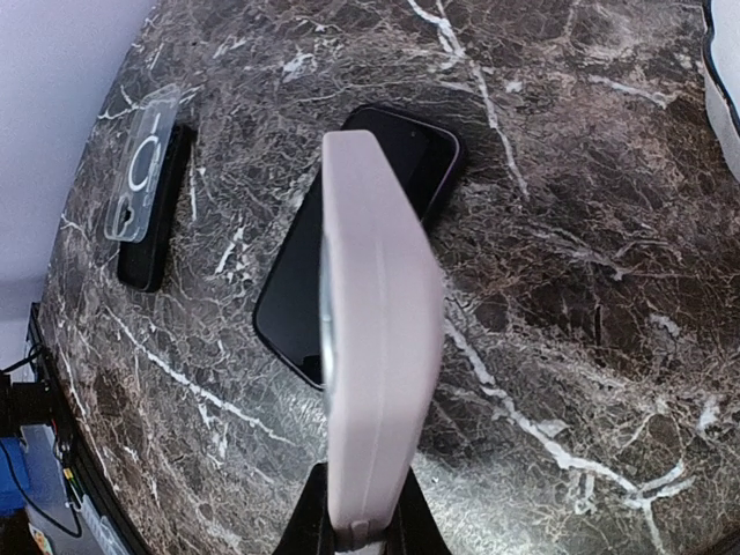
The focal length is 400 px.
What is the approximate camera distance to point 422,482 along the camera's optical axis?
180 millimetres

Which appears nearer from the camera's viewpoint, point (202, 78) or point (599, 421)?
point (599, 421)

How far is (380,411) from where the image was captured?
1.78 inches

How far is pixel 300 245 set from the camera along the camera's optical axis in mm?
220

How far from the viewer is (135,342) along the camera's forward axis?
1.057 feet

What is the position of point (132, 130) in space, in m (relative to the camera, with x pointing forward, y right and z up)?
(0.380, -0.259, 0.169)

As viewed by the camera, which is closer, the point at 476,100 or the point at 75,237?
the point at 476,100

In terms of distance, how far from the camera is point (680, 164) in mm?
134

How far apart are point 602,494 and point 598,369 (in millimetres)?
59

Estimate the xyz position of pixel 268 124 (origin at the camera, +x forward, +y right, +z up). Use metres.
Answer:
(0.263, -0.064, 0.109)

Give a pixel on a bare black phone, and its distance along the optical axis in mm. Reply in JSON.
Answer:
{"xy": [294, 278], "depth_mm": 219}

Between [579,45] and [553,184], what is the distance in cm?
8.2

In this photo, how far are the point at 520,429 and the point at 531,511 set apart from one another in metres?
0.04

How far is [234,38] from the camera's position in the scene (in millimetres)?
306

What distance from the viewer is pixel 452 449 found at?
176 mm

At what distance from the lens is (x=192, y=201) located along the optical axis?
29.7cm

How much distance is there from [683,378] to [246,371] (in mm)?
244

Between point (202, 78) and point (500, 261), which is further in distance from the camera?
point (202, 78)

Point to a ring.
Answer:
(146,174)
